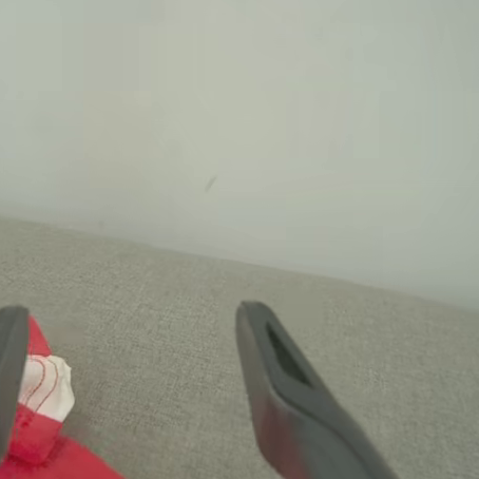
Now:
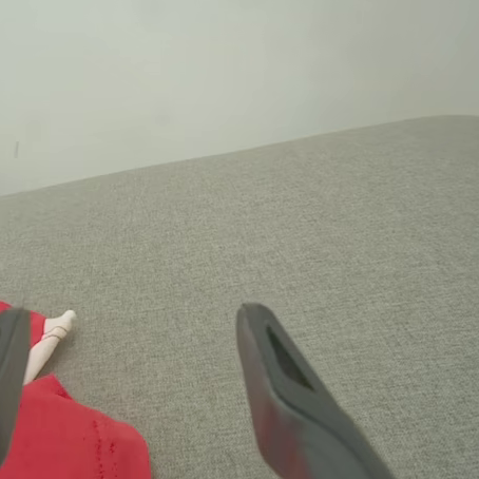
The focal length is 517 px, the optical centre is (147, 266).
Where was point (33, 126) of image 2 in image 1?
[238, 171]
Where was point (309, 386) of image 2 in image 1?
on the gripper
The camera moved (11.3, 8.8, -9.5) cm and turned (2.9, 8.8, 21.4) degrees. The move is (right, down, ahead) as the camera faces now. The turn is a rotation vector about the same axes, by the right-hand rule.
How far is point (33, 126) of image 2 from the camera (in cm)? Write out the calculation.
Match in image 1: (238, 171)
Lens distortion: small
Without the rotation = (238, 171) rotated by (-2.9, -8.8, -21.4) degrees = (124, 187)
Parallax in x = 124 - 33 = 91 px
Pixels from centre = 124 - 147 = -23 px
Depth = (focal length · move right - pixels from centre · move ahead) / parallax = (517 · 11.3 - (-23) · (-9.5)) / 91 = (5842.1 - 218.5) / 91 = 5623.6 / 91 = 61.8 cm
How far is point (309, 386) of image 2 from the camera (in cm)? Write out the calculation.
Match in image 1: it moves with the camera, so can't triangulate
Estimated depth ≈ 8.8 cm
